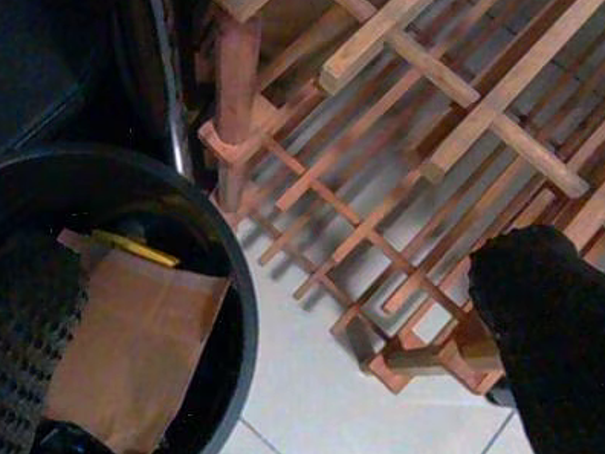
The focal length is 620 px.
The spot at (174,158) to the spot at (309,282), how far in cm? Return JSON.
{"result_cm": 23.7}
In this picture, how far from the camera is the small yellow scrap in cm? Return JSON.
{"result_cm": 48.5}
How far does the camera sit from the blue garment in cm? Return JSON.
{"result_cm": null}
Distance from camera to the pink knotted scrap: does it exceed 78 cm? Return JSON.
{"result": null}
